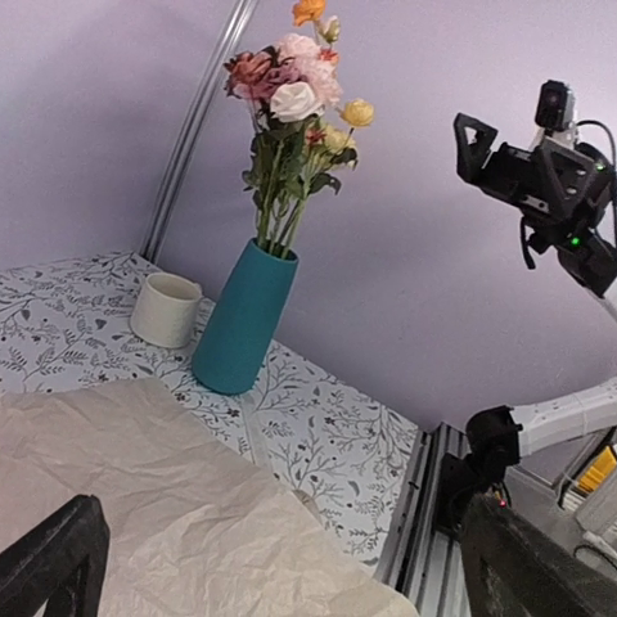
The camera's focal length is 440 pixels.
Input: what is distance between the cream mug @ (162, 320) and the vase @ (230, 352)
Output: about 12.6 cm
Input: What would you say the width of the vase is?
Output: about 8.4 cm
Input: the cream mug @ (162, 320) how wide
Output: about 9.2 cm
